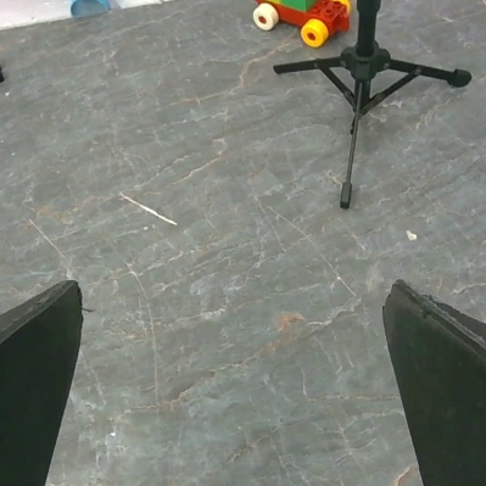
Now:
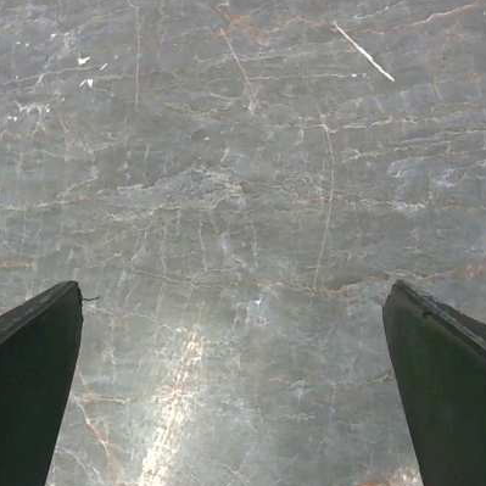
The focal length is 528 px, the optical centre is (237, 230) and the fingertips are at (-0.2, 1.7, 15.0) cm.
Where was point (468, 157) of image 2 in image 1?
[245, 264]
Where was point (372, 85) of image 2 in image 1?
[161, 232]
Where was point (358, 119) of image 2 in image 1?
[157, 260]
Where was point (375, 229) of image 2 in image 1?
[193, 339]
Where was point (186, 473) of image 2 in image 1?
out of view
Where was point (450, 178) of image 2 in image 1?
[237, 283]
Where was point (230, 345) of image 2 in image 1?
[98, 482]
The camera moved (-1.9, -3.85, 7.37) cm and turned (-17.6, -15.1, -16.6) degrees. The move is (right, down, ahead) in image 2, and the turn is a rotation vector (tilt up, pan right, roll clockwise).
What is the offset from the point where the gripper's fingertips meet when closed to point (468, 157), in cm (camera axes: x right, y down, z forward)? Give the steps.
Same point in image 1: (245, 264)
Lens distortion: small
Without the rotation = (245, 264) rotated by (17.6, 15.1, 16.6) degrees = (403, 121)
Disparity in x = 403 − 468 = -65 px
Pixels from centre = 403 − 237 = 166 px
Depth = (focal length × move right − pixels from centre × move ahead) / disparity = (528 × (-1.9) − 166 × 7.37) / (-65) = (-1003.2 − 1223.42) / (-65) = -2226.62 / (-65) = 34.3 cm
Right of the camera ≈ 15.1 cm
Down from the camera ≈ -4.8 cm
From the fingertips = (right, down, depth) − fingertips = (15.1, -4.8, 34.3) − (-0.2, 1.7, 15.0) = (15.3, -6.5, 19.3) cm
Would the fingertips close on that exact spot? no
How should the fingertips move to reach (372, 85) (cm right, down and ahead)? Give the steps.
Same point in image 1: (161, 232)
Lens distortion: small
Without the rotation = (161, 232) rotated by (17.6, 15.1, 16.6) degrees = (327, 64)
Disparity in x = 327 − 372 = -45 px
Pixels from centre = 327 − 237 = 90 px
Depth = (focal length × move right − pixels from centre × move ahead) / disparity = (528 × (-1.9) − 90 × 7.37) / (-45) = (-1003.2 − 663.3) / (-45) = -1666.5 / (-45) = 37.0 cm
Right of the camera = (x − centre x) × depth / focal length = (372 − 237) × 37.0 / 528 = 9.5 cm
Down from the camera = (y − centre y) × depth / focal length = (85 − 230) × 37.0 / 528 = -10.2 cm
From the fingertips = (right, down, depth) − fingertips = (9.5, -10.2, 37.0) − (-0.2, 1.7, 15.0) = (9.7, -11.9, 22.0) cm
Would the fingertips close on that exact spot? no
